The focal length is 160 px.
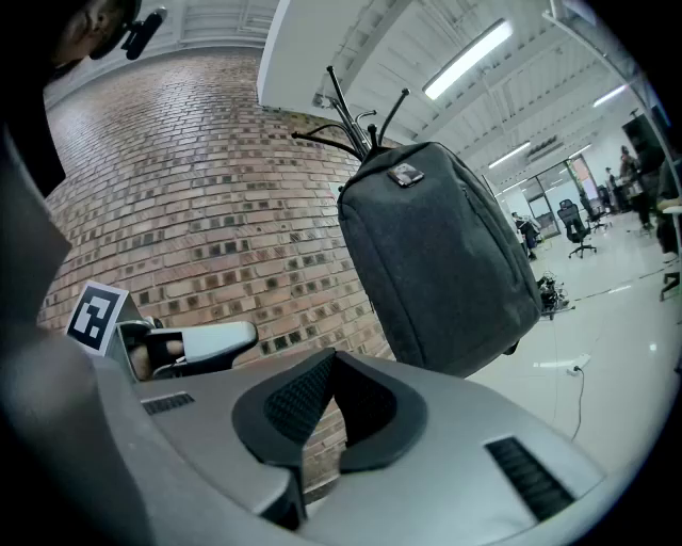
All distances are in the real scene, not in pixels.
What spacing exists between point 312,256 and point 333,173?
23.23 inches

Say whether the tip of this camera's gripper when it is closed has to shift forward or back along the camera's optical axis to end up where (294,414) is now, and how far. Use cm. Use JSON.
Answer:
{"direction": "back", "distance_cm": 4.1}

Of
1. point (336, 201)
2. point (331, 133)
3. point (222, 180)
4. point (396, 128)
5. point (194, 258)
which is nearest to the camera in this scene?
point (194, 258)

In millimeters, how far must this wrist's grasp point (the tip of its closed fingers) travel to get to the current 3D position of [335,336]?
626

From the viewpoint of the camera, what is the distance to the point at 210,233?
0.55 metres

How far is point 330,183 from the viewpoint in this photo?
0.89 m

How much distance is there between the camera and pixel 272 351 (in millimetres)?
564

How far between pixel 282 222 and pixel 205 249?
35.3 centimetres

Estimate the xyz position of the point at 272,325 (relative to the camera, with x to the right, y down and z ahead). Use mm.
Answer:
(-258, 202, 589)

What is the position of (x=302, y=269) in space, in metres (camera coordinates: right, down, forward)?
(-0.159, -0.021, 0.698)

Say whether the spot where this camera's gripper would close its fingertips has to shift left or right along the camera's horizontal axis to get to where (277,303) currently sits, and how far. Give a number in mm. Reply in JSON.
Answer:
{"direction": "left", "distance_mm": 236}

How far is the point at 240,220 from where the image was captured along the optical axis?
24.45 inches

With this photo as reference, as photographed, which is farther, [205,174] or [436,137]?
[436,137]

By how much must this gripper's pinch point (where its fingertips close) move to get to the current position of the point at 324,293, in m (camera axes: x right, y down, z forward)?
(-0.055, 0.036, 0.609)

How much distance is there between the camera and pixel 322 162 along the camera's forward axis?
0.91 metres

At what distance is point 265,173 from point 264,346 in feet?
2.71

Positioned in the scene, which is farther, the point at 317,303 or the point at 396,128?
the point at 396,128

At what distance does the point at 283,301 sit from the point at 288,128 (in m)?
1.15

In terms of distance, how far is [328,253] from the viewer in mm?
773

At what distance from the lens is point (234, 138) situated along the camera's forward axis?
2.238 ft

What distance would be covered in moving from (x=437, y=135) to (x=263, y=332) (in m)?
3.35

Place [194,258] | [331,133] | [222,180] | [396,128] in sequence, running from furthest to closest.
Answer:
[396,128] > [331,133] > [222,180] > [194,258]

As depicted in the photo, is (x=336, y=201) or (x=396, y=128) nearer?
(x=336, y=201)

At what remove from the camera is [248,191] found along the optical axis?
664 millimetres

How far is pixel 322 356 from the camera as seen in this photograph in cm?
9.6

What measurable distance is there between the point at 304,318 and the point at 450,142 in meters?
3.54

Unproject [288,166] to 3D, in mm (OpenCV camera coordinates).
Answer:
(-282, -604, 791)
